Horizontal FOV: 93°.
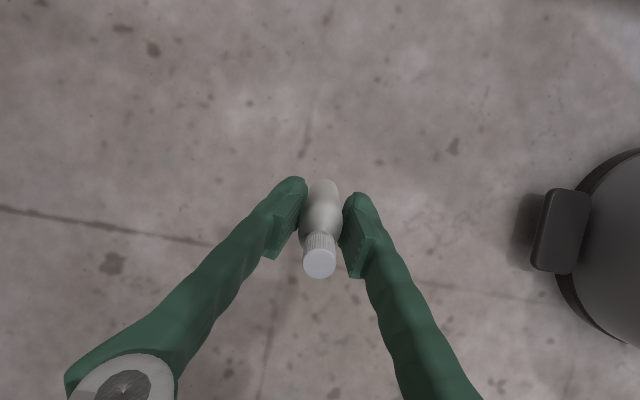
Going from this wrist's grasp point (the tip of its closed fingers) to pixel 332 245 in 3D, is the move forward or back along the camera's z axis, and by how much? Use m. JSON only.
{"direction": "back", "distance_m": 0.046}

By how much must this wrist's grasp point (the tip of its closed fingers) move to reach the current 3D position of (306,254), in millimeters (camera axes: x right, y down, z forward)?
(-7, 16, -55)

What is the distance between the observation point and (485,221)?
1.247ft

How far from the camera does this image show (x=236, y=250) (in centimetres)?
11.0

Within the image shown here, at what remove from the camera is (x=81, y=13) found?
338mm

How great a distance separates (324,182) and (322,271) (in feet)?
0.257

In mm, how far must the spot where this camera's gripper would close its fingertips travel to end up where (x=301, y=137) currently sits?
202

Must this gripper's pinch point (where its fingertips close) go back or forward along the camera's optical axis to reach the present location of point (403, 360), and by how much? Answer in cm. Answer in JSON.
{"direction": "back", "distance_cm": 7.6}

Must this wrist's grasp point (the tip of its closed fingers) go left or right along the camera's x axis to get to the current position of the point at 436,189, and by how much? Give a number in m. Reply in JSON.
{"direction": "right", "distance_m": 0.141}

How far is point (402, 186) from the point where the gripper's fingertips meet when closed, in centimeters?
21.9

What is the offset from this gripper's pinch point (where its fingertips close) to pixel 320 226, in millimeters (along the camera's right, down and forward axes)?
(-1, 7, -32)

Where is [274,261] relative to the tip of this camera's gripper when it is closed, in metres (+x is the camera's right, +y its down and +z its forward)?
(-0.057, 0.069, 0.198)

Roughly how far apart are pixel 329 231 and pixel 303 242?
0.054ft

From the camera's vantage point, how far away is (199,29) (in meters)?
0.344

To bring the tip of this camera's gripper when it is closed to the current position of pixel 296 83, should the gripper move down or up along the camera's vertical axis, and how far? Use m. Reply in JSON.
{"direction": "up", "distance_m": 0.140}

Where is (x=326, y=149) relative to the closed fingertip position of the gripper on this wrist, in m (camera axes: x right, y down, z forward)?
(0.006, -0.066, 0.187)

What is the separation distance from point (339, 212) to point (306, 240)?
2.7 cm

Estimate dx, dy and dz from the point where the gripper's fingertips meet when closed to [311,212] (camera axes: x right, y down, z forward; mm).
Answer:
(-5, 1, -25)

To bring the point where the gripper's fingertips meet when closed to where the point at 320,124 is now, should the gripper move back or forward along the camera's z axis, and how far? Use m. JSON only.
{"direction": "forward", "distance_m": 0.183}

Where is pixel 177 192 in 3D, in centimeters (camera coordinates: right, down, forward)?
(-16.8, -0.9, 36.1)
